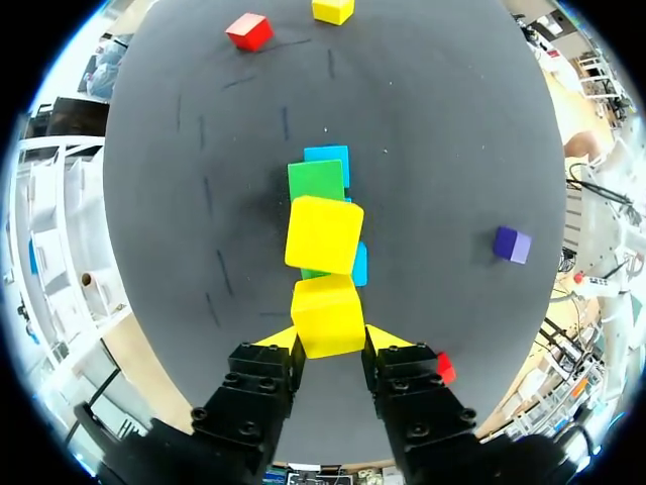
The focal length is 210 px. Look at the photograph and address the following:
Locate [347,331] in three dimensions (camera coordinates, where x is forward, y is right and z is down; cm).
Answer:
(9.1, 0.7, 3.9)

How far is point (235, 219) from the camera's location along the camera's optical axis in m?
0.177

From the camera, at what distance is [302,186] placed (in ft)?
0.366

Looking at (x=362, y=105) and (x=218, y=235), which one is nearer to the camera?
(x=362, y=105)

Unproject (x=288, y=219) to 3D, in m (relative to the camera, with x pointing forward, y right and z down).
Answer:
(0.177, -0.038, -0.023)

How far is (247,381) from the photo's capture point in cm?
6.2

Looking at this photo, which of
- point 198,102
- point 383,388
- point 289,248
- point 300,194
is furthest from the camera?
point 198,102

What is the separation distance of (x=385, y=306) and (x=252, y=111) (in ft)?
0.723

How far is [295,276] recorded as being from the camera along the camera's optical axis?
0.190 metres

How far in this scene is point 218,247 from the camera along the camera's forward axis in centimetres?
18.3

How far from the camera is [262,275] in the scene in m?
0.190

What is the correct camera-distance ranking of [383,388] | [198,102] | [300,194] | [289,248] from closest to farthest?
[383,388]
[289,248]
[300,194]
[198,102]

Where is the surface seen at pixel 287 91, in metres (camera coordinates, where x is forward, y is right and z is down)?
(0.146, -0.040, -0.136)

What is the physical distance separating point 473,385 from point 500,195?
30.3 cm

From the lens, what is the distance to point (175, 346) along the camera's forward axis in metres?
0.222

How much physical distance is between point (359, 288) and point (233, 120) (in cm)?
19.5

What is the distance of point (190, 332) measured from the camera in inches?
8.38

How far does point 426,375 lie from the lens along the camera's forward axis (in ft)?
0.215

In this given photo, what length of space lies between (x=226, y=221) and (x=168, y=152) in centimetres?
11.0

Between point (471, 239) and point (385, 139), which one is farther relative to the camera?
point (471, 239)

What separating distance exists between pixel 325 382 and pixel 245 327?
12.0 cm

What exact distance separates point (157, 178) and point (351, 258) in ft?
0.741

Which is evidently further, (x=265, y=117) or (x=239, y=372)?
(x=265, y=117)
